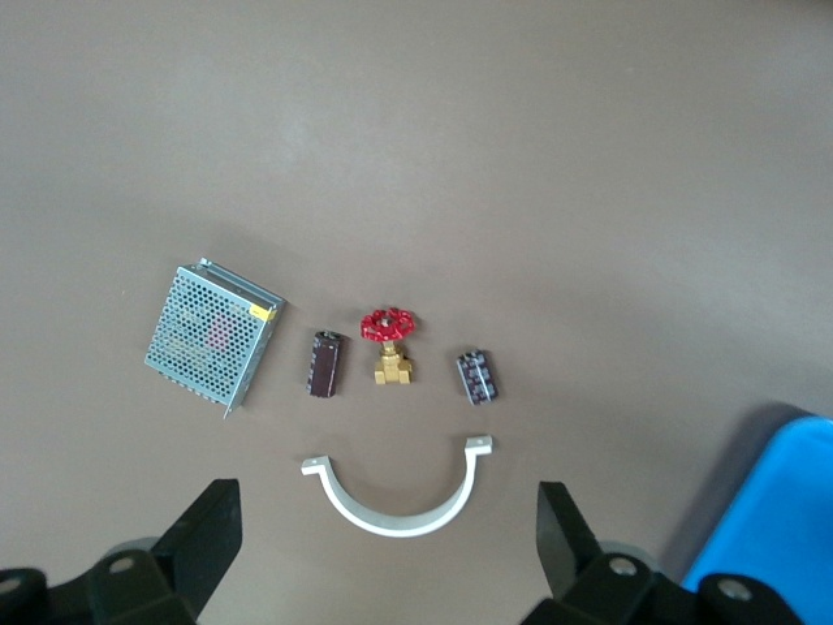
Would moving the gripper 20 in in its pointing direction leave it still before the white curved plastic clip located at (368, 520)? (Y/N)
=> N
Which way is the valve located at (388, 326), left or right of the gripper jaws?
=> left
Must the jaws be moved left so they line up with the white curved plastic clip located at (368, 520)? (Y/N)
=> Y
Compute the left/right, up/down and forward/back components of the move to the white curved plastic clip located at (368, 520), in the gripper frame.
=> left by 1.8 in; down by 7.3 in; forward by 14.1 in
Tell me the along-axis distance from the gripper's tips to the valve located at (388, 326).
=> approx. 12.3 in
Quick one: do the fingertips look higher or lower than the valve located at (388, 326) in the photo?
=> lower
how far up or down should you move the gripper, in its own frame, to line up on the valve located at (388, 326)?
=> up by 1.1 in
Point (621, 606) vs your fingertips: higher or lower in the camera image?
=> lower
